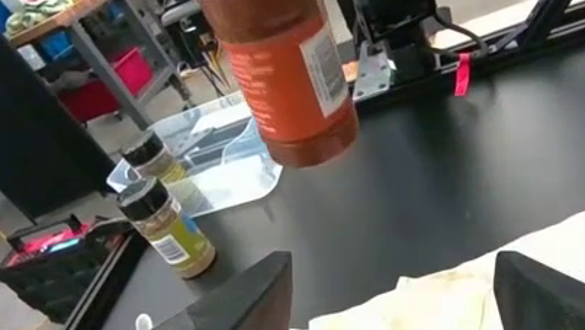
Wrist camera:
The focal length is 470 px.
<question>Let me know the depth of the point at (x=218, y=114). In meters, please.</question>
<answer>0.689 m.</answer>
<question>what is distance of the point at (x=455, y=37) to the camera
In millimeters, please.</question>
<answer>623 mm.</answer>
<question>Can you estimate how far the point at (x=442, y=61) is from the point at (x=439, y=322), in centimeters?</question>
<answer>39.0 cm.</answer>
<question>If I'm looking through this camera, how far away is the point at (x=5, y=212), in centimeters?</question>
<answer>366.7 cm.</answer>
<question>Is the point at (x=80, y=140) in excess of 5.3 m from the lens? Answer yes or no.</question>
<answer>No.</answer>
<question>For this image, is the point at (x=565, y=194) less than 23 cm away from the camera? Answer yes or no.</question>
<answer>No.</answer>
